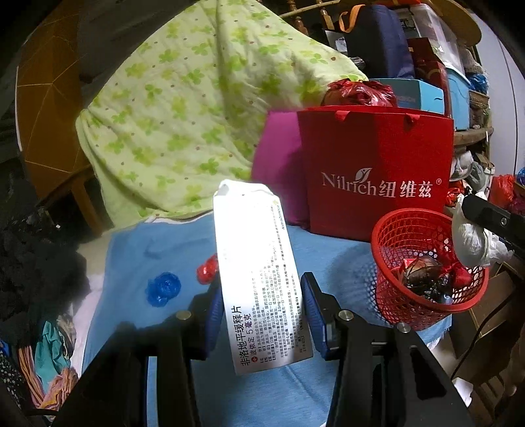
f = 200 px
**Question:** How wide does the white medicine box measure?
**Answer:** Close to 4.1cm.

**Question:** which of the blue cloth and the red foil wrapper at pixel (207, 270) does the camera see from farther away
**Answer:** The blue cloth is further away.

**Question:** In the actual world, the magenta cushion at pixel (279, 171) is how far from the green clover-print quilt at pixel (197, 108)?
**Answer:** I get 68.8cm.

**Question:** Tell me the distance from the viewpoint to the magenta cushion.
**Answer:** That's 58.1cm.

